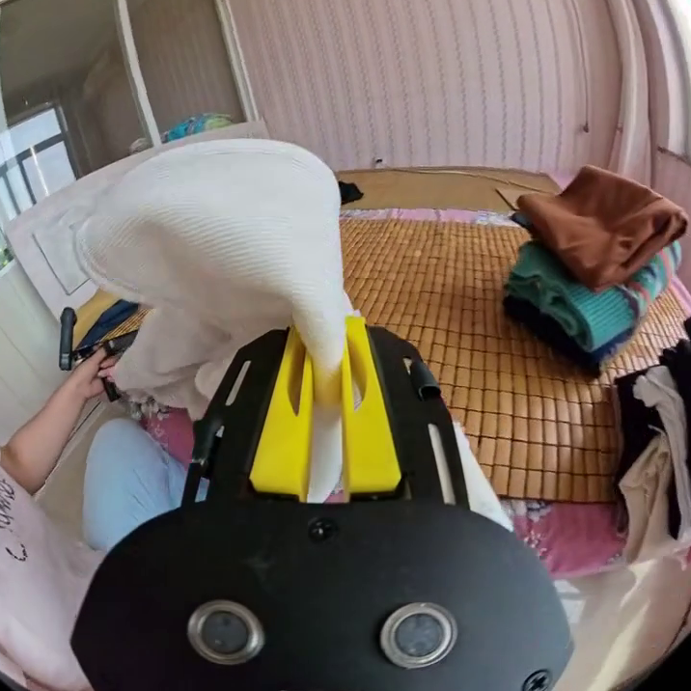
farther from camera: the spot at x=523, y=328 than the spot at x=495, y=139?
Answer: no
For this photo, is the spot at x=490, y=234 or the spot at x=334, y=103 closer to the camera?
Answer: the spot at x=490, y=234
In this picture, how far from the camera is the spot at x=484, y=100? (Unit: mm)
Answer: ~1041 millimetres
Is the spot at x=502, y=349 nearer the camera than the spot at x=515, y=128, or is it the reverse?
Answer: the spot at x=502, y=349
